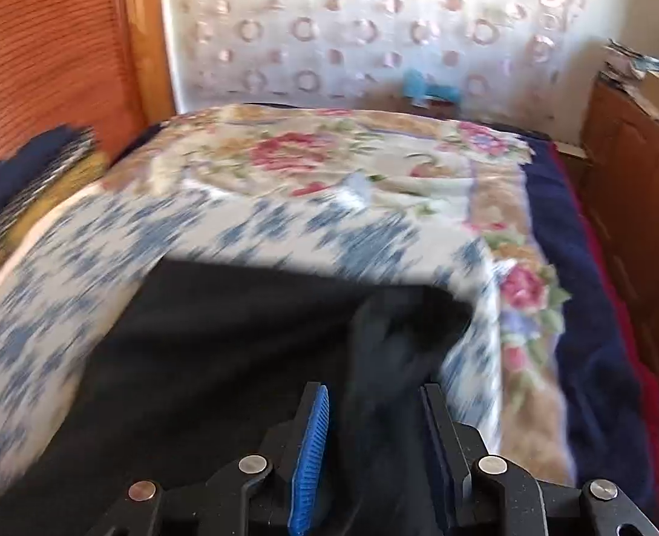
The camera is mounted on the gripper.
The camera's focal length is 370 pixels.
Pixel (490, 188) is how far from the camera in cm? around 95.2 centimetres
Need the farther of pixel (175, 275) and pixel (305, 210) from the camera. pixel (305, 210)
How much distance separates the camera from pixel (513, 198) in cm? around 91.4 centimetres
What's the camera's distance to pixel (275, 77) in cm? around 191.1 centimetres
Pixel (187, 292) to pixel (490, 188), how far in cm? around 89.5 centimetres
